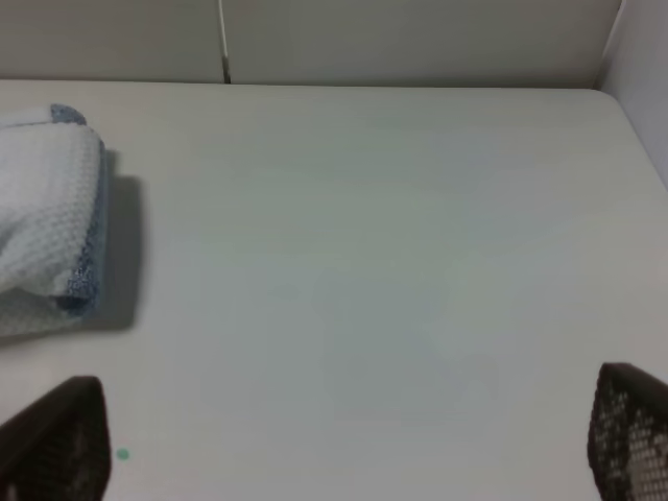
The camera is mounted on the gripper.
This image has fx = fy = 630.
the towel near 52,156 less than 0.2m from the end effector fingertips no
